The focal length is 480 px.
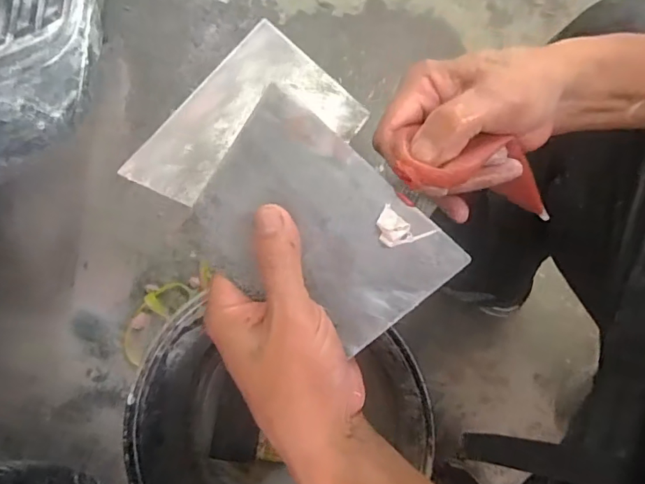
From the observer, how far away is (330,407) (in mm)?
224

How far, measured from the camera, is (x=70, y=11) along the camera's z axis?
488mm

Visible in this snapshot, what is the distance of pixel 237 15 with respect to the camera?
0.940m

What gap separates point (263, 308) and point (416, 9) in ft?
2.826

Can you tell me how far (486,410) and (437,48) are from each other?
63.9cm

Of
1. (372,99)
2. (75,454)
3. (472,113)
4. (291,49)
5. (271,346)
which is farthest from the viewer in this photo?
(372,99)

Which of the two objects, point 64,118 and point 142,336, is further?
point 142,336

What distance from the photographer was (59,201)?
2.870ft

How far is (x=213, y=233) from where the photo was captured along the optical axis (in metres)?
0.254

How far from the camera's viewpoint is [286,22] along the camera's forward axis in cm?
92.7

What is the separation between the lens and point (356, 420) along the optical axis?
24.8 centimetres

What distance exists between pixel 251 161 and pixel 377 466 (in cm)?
16.7

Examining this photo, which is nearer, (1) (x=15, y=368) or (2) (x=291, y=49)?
(2) (x=291, y=49)

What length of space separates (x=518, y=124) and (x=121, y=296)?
0.706m

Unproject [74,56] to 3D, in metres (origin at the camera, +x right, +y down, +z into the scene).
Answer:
(-0.256, -0.191, 0.482)

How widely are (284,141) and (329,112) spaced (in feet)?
0.222

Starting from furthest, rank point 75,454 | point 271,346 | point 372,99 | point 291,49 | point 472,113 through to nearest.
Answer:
point 372,99 > point 75,454 > point 291,49 > point 472,113 > point 271,346

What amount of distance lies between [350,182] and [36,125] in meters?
0.366

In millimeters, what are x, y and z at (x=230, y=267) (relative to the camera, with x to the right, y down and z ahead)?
(-49, 14, 254)

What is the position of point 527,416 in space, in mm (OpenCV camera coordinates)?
(316, 270, 768)

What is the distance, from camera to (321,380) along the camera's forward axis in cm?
22.1

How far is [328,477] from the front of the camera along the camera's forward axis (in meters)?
0.226
